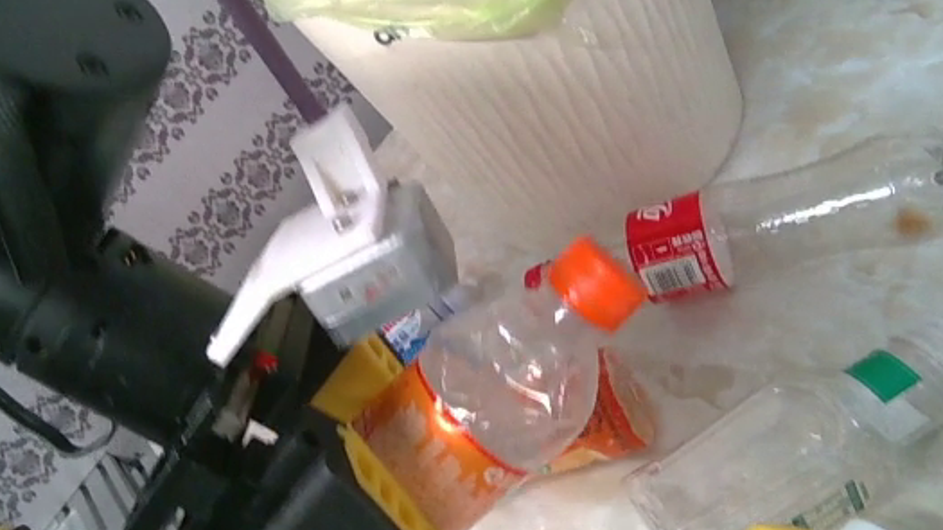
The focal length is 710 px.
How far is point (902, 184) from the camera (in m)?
0.359
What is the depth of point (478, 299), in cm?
57.9
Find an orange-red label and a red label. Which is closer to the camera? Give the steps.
Orange-red label: pixel (448, 475), depth ≈ 22.7 cm
Red label: pixel (672, 256), depth ≈ 41.4 cm
Depths: 22.7 < 41.4
Closer to the camera: orange-red label
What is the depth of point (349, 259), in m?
0.196
